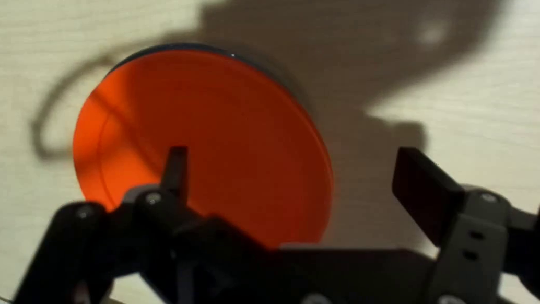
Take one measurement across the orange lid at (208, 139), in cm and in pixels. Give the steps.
Actual size ≈ 13.9 cm
Endpoints: (81, 110), (330, 168)
Size in pixels = sqrt((330 - 81)^2 + (168 - 110)^2) = 256 px
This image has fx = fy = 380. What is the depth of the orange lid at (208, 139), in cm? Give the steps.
Distance from the camera = focal length * actual size / size in pixels = 380 * 13.9 / 256 = 20.6 cm
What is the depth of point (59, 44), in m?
0.30
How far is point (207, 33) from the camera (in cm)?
26.9
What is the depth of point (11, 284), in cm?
43.7
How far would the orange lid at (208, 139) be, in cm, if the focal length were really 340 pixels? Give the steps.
Distance from the camera = focal length * actual size / size in pixels = 340 * 13.9 / 256 = 18.5 cm
